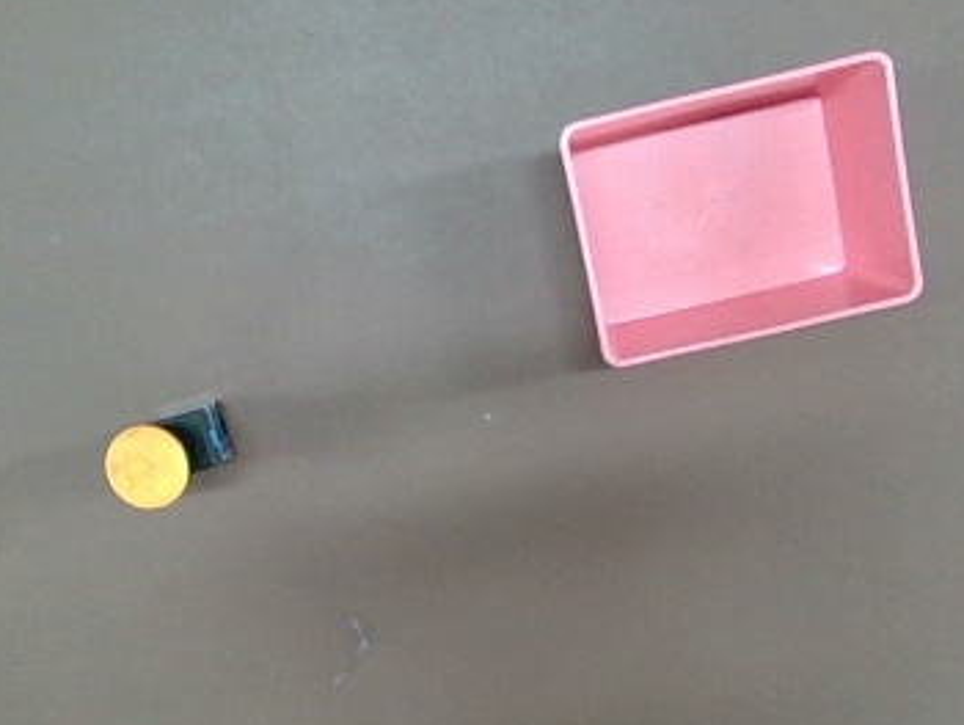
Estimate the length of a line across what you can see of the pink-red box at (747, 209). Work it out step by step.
Real size ≈ 15.1 cm
Endpoints: (583, 246), (908, 174)
Size in pixels = √((908 - 583)² + (246 - 174)²) = 333 px
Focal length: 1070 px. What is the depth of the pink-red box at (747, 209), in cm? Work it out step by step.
Distance = focal length × real size / size in pixels = 1070 × 15.1 / 333 = 48.5 cm
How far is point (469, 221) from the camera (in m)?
0.535
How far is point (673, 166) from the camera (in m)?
0.524
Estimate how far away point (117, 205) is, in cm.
53.6
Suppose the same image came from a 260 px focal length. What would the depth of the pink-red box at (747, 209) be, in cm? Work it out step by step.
Distance = focal length × real size / size in pixels = 260 × 15.1 / 333 = 11.8 cm
